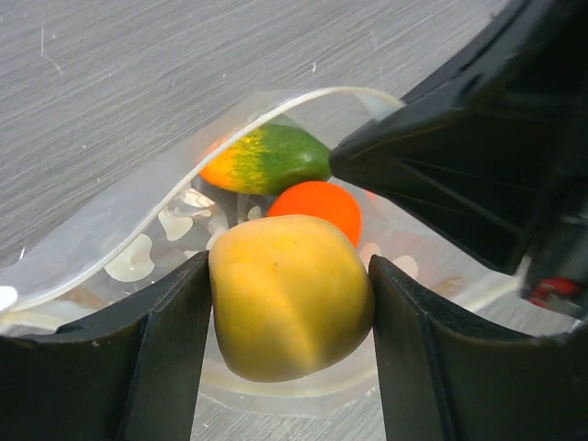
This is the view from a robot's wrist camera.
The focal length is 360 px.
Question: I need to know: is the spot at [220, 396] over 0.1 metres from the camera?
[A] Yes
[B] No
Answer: [A]

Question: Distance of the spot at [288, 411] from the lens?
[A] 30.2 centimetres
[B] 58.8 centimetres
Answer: [A]

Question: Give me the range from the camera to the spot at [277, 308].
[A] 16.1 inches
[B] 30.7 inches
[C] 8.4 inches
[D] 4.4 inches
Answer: [D]

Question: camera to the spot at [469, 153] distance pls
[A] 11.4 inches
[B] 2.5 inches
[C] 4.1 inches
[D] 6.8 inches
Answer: [C]

